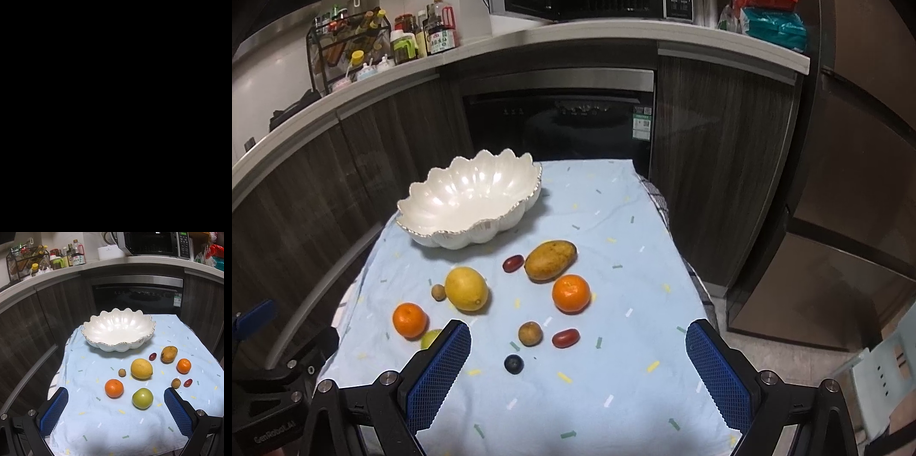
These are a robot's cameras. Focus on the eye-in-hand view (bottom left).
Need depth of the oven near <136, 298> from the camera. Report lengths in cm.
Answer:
65.0
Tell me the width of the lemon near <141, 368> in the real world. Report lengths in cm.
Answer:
5.8
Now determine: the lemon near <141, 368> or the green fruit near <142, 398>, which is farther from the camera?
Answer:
lemon
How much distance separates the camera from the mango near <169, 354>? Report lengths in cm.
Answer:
32.9
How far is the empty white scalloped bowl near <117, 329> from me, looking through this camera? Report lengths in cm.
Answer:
51.1
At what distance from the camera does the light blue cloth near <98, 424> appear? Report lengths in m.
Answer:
0.228
